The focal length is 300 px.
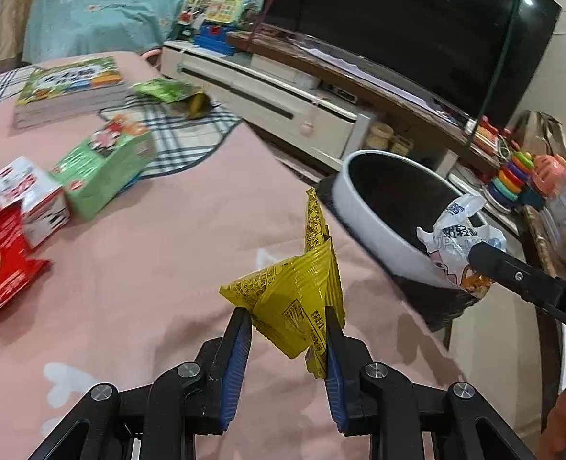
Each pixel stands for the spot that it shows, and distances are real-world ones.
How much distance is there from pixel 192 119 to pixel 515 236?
1.111 m

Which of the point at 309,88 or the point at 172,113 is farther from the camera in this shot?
the point at 309,88

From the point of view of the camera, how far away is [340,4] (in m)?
0.967

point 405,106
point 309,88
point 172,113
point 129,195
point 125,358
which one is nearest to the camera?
point 125,358

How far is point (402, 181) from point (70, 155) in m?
0.373

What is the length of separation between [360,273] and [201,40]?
154.1 centimetres

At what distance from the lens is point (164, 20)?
1.227 metres

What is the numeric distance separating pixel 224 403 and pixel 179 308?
0.110m

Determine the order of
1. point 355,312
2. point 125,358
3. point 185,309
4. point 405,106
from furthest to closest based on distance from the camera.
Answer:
point 405,106 > point 355,312 > point 185,309 > point 125,358

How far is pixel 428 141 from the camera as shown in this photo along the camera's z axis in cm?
109.3

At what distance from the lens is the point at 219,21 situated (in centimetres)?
119.2

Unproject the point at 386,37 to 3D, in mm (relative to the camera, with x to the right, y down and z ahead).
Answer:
(419, -784, 957)

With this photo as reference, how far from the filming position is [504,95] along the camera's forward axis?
2.545ft

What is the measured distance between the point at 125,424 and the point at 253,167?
0.836 feet

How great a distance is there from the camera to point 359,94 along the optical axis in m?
0.988

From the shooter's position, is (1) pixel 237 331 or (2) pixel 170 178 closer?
(1) pixel 237 331

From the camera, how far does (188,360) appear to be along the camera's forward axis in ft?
0.477

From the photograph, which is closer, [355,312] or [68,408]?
[68,408]

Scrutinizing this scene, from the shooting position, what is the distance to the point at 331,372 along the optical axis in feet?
0.280

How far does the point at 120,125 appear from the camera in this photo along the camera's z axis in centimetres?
21.0

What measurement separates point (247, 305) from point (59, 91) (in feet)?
1.267

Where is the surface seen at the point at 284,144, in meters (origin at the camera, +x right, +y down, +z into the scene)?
(0.006, -0.375, 1.263)

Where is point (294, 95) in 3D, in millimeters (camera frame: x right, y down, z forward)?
(46, -537, 1099)
